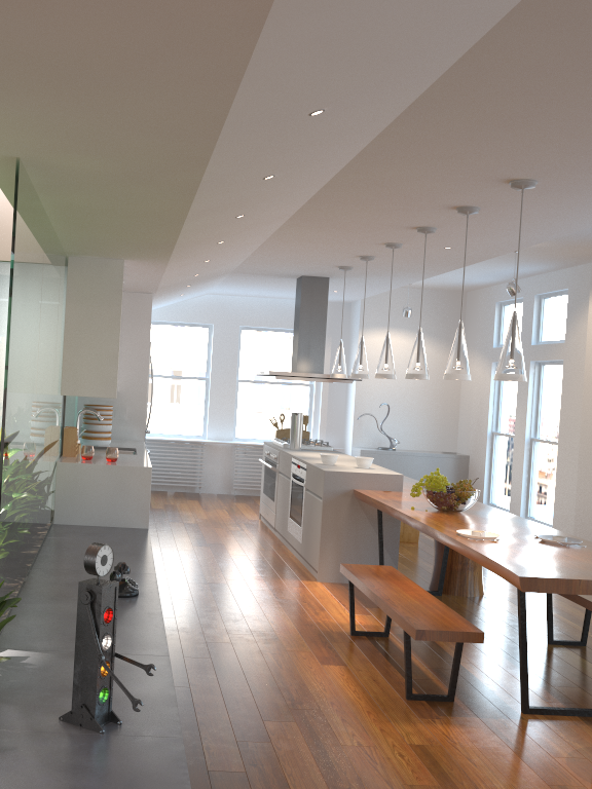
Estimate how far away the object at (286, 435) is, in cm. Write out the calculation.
Edges: (275, 434), (310, 437)
Real size ≈ 37.3 cm
Size in pixels = √((310 - 275)² + (437 - 434)²) = 35 px
Focal length ≈ 910 px
Distance from the camera = focal length · real size / size in pixels = 910 · 37.3 / 35 = 969.8 cm
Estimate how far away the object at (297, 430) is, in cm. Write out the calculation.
Edges: (299, 411), (297, 449)
Real size ≈ 36.1 cm
Size in pixels = √((299 - 297)² + (449 - 411)²) = 38 px
Distance from the camera = focal length · real size / size in pixels = 910 · 36.1 / 38 = 864.5 cm
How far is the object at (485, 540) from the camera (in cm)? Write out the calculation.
Edges: (468, 539), (499, 540)
Real size ≈ 15.9 cm
Size in pixels = √((499 - 468)² + (540 - 539)²) = 31 px
Distance from the camera = focal length · real size / size in pixels = 910 · 15.9 / 31 = 466.7 cm
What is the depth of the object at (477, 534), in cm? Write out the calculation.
Edges: (456, 531), (498, 536)
Real size ≈ 22.7 cm
Size in pixels = √((498 - 456)² + (536 - 531)²) = 42 px
Distance from the camera = focal length · real size / size in pixels = 910 · 22.7 / 42 = 491.8 cm
